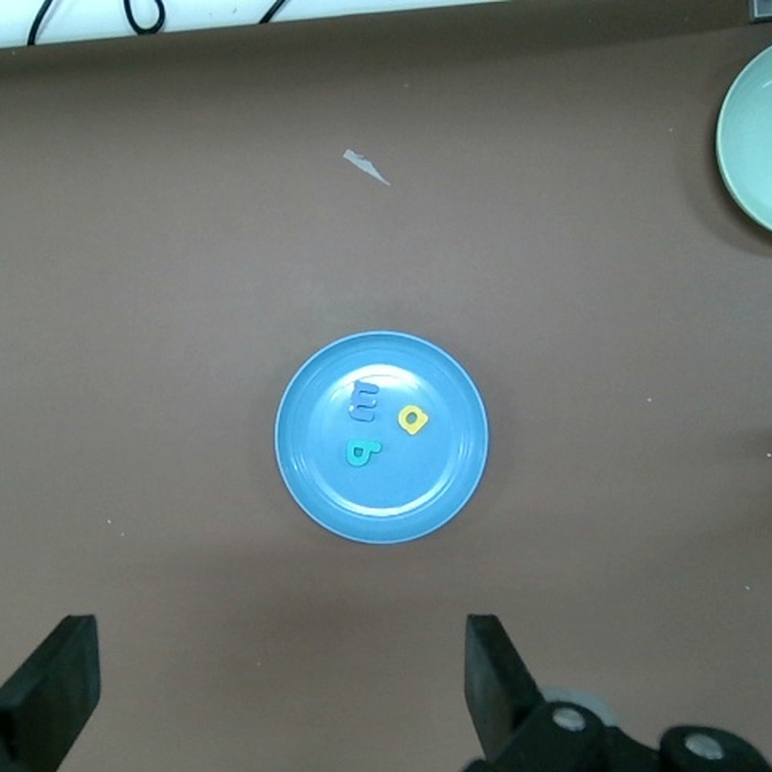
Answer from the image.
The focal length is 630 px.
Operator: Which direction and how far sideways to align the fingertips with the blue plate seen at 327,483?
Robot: 13 millimetres to the right
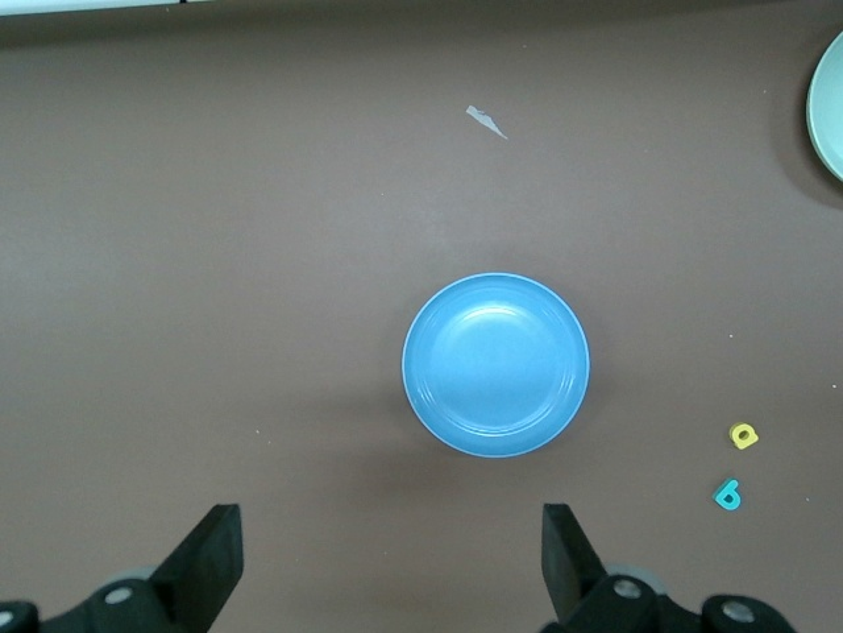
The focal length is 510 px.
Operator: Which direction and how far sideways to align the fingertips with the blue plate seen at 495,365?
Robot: 86 millimetres to the right
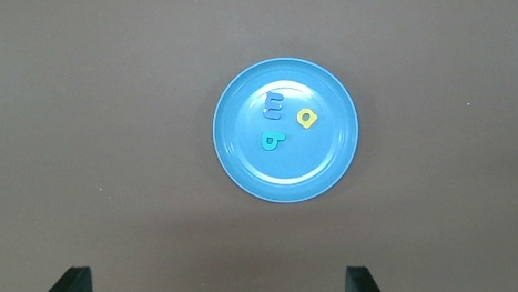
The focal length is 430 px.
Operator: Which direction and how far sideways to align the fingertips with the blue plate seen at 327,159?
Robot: 121 millimetres to the right
